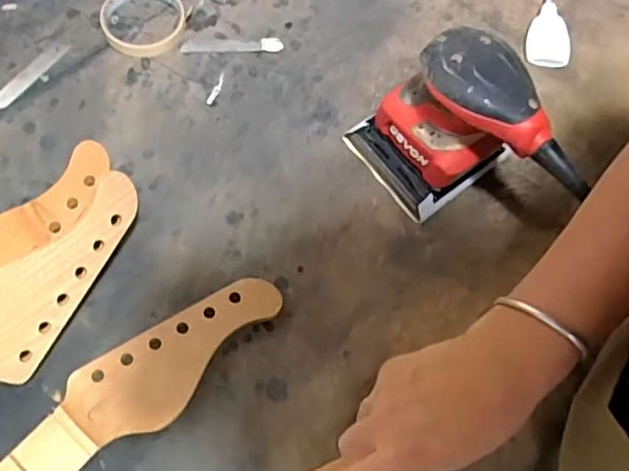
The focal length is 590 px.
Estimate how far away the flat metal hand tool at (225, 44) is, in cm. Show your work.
Edges: (180, 46), (283, 45)
True span parallel to the image plane ≈ 10.4 cm
Span in pixels = √((283 - 180)² + (46 - 45)²) = 103 px
Depth = focal length · true span / span in pixels = 590 · 10.4 / 103 = 59.6 cm
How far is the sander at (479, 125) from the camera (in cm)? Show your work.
Edges: (440, 33), (583, 199)
True span parallel to the image plane ≈ 18.2 cm
Span in pixels = √((583 - 440)² + (199 - 33)²) = 219 px
Depth = focal length · true span / span in pixels = 590 · 18.2 / 219 = 49.0 cm
